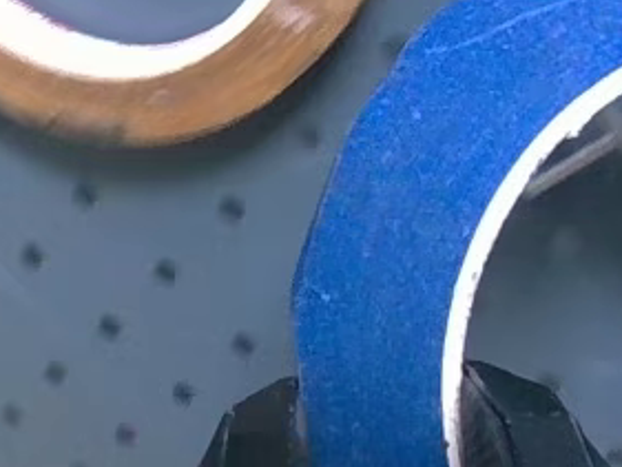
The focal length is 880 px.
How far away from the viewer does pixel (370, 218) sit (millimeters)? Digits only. 99
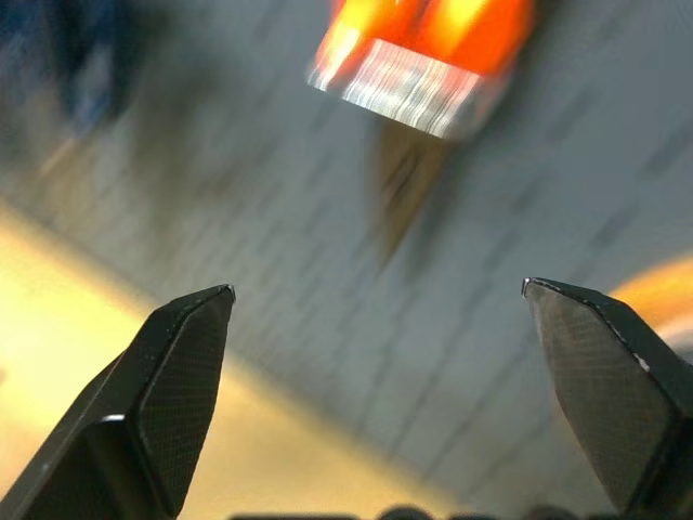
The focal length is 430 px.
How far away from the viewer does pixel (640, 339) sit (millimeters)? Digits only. 71
